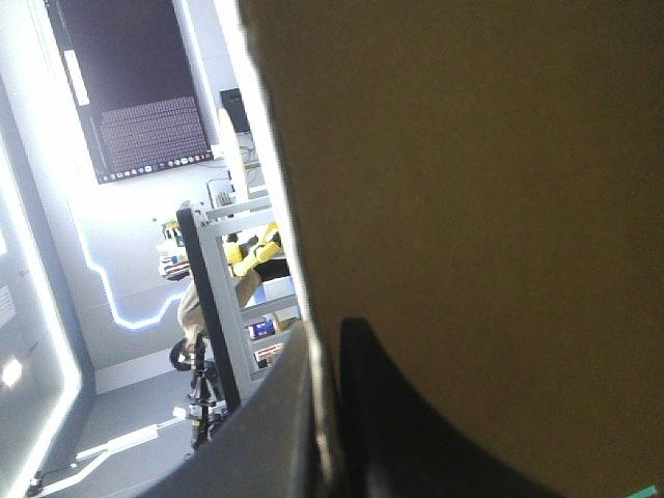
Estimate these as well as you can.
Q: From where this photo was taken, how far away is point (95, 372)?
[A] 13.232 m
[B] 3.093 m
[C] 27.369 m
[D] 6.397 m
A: D
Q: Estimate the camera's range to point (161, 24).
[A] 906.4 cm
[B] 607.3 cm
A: B
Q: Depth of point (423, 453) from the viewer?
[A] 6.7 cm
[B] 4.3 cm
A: A
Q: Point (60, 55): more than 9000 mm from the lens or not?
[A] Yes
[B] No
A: B
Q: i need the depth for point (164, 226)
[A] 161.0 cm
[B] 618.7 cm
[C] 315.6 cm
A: C
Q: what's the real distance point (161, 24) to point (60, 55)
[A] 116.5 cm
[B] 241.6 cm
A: A
